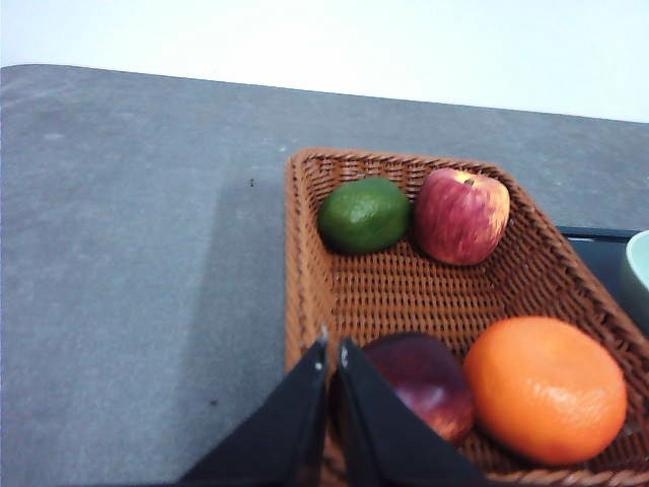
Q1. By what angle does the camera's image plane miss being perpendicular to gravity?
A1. about 54°

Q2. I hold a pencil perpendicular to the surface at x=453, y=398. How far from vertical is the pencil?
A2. about 34°

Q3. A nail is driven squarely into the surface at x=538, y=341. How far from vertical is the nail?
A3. about 10°

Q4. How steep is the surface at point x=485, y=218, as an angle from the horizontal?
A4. about 65°

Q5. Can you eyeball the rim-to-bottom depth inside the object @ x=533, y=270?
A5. about 5.3 centimeters

